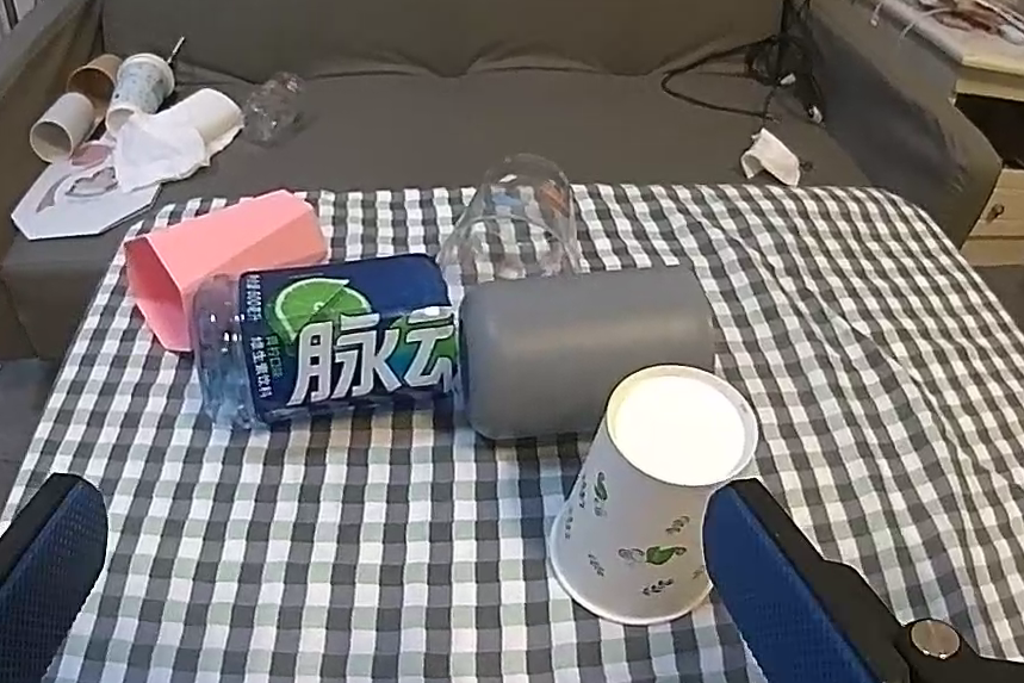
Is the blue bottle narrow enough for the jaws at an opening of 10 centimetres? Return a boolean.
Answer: True
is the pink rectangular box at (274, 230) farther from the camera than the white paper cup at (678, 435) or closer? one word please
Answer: Farther.
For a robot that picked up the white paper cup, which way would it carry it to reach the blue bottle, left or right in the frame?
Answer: Left.
